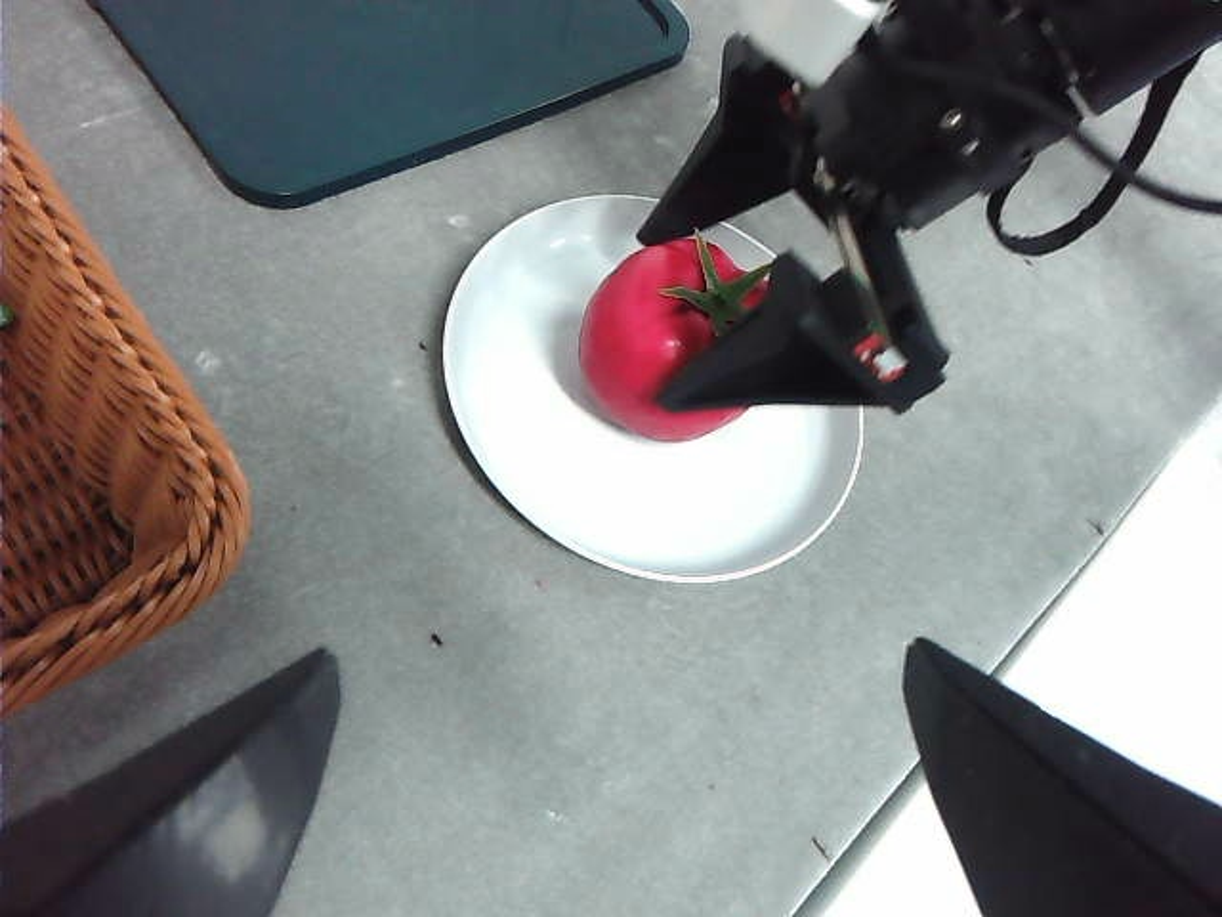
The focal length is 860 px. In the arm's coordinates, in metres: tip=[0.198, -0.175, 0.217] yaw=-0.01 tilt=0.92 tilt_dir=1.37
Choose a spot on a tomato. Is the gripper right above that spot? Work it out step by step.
Tomato: pixel (676, 295)
Going straight down, the gripper lands at: (483, 847)
Error right in the picture ≈ 0.047 m
Error up in the picture ≈ 0.180 m
Picture right, in the arm's axes = (cos(yaw), sin(yaw)) = (cos(-0.01), sin(-0.01)) = (1.000, -0.010)
Picture up, in the arm's axes = (-sin(yaw), cos(yaw)) = (0.010, 1.000)
Move = error right × picture right + error up × picture up = 0.047 × (1.000, -0.010) + 0.180 × (0.010, 1.000) = (0.049, 0.180) m
New position = tip + move = (0.198, -0.175) + (0.049, 0.180) = (0.247, 0.005) m
Length of the move = √(0.049² + 0.180²) = 0.187 m
Lined up (within 0.02 m)? 0.187 ≥ 0.02, so no
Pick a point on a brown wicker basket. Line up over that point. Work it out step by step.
Brown wicker basket: pixel (125, 507)
Going straight down, the gripper lands at: (483, 847)
Error right in the picture ≈ -0.127 m
Error up in the picture ≈ 0.094 m
Picture right, in the arm's axes = (cos(yaw), sin(yaw)) = (cos(-0.01), sin(-0.01)) = (1.000, -0.010)
Picture up, in the arm's axes = (-sin(yaw), cos(yaw)) = (0.010, 1.000)
Move = error right × picture right + error up × picture up = -0.127 × (1.000, -0.010) + 0.094 × (0.010, 1.000) = (-0.126, 0.095) m
New position = tip + move = (0.198, -0.175) + (-0.126, 0.095) = (0.072, -0.080) m
Length of the move = √((-0.126)² + 0.095²) = 0.158 m
Lined up to begin with (within 0.02 m)? 0.158 ≥ 0.02, so no
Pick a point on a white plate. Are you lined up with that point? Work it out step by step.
White plate: pixel (715, 507)
Going straight down, the gripper lands at: (483, 847)
Error right in the picture ≈ 0.085 m
Error up in the picture ≈ 0.132 m
Picture right, in the arm's axes = (cos(yaw), sin(yaw)) = (cos(-0.01), sin(-0.01)) = (1.000, -0.010)
Picture up, in the arm's axes = (-sin(yaw), cos(yaw)) = (0.010, 1.000)
Move = error right × picture right + error up × picture up = 0.085 × (1.000, -0.010) + 0.132 × (0.010, 1.000) = (0.086, 0.131) m
New position = tip + move = (0.198, -0.175) + (0.086, 0.131) = (0.284, -0.044) m
Length of the move = √(0.086² + 0.131²) = 0.157 m
Lined up (within 0.02 m)? 0.157 ≥ 0.02, so no
